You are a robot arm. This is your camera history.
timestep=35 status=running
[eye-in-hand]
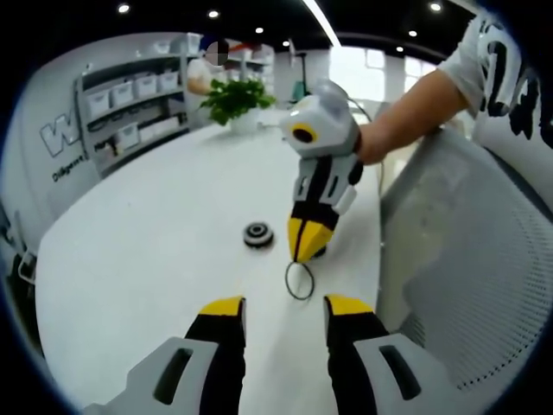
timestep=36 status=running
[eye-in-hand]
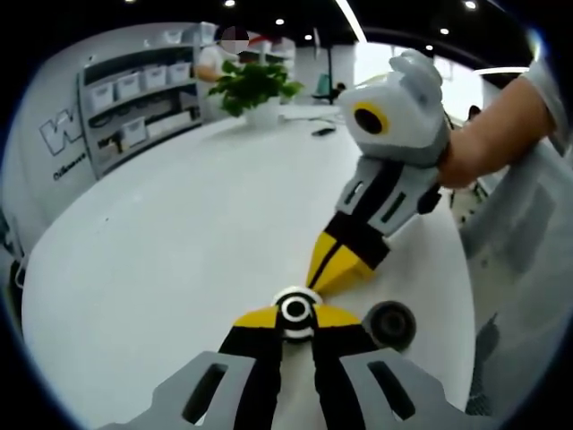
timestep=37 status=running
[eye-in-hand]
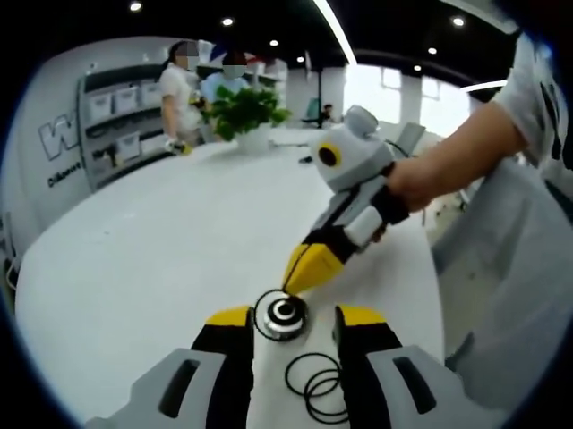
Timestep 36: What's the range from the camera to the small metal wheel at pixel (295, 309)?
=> 0.126 meters
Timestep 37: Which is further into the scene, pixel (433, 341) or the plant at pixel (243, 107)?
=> the plant at pixel (243, 107)
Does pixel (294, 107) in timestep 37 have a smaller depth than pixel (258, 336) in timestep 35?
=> no
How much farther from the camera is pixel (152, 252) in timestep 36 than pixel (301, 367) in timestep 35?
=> 0.066 meters
